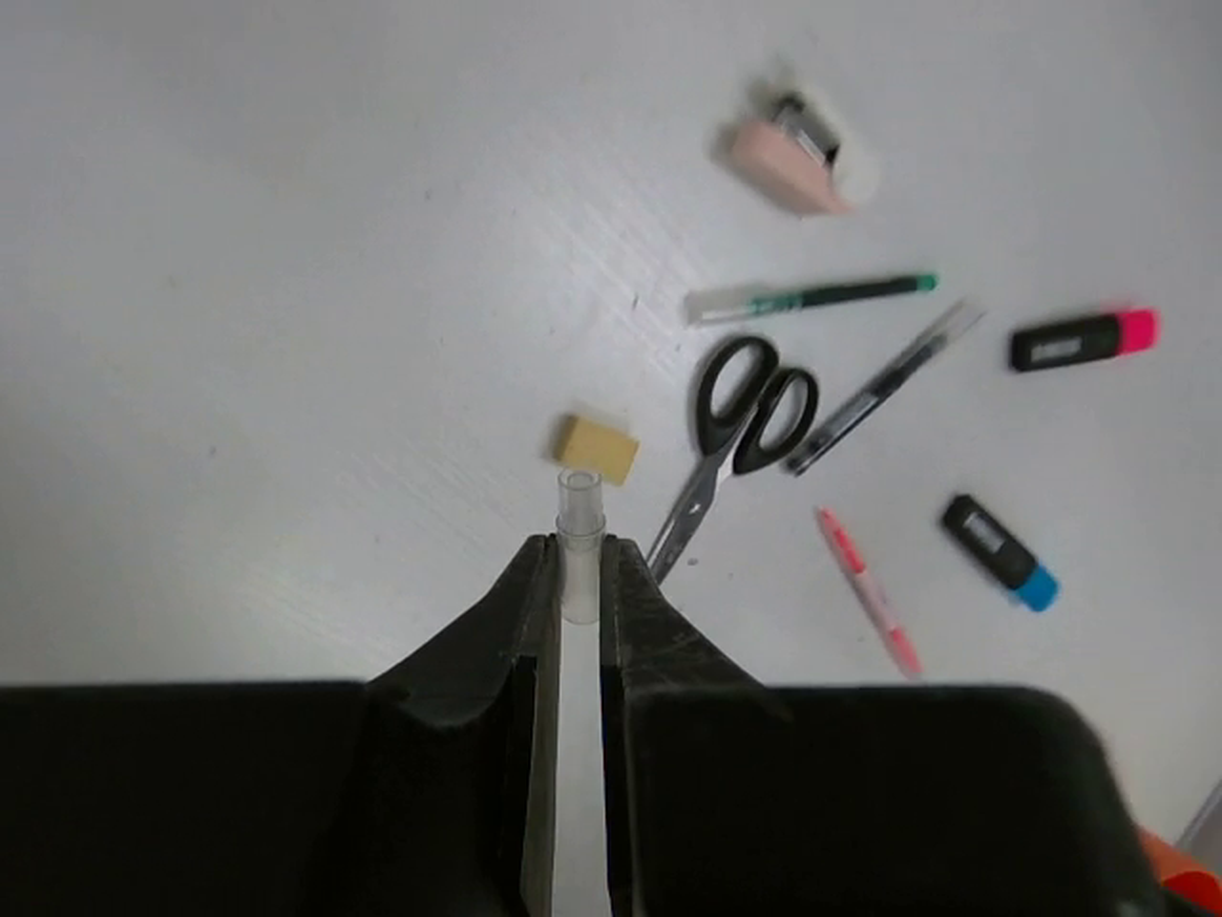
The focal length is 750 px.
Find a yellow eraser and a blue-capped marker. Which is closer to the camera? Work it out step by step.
Yellow eraser: pixel (592, 447), depth ≈ 32.5 cm
Blue-capped marker: pixel (986, 539), depth ≈ 43.2 cm
Depths: 32.5 < 43.2
Answer: yellow eraser
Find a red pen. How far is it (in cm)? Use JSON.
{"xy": [871, 597], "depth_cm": 41.9}
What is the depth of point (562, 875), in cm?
38.4
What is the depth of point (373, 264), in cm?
28.5
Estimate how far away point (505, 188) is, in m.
0.297
